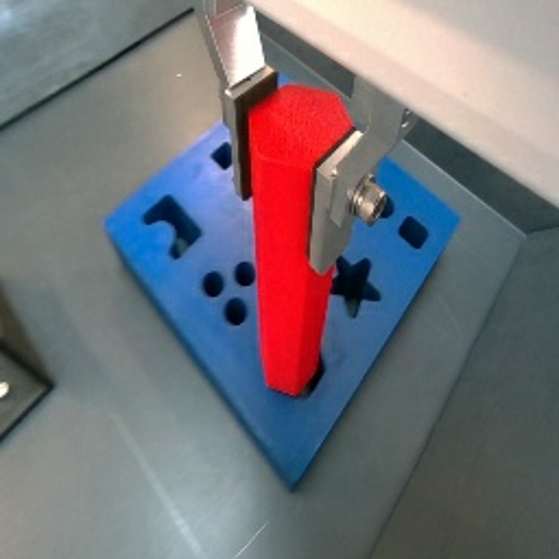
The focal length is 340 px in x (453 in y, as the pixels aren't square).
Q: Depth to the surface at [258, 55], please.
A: roughly 0.128 meters
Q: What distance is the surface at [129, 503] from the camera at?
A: roughly 0.255 meters
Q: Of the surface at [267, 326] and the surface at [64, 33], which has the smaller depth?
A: the surface at [267, 326]
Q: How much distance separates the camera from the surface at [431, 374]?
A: roughly 0.300 meters
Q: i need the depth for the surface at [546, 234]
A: roughly 0.340 meters
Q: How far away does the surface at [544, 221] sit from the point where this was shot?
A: roughly 0.346 meters
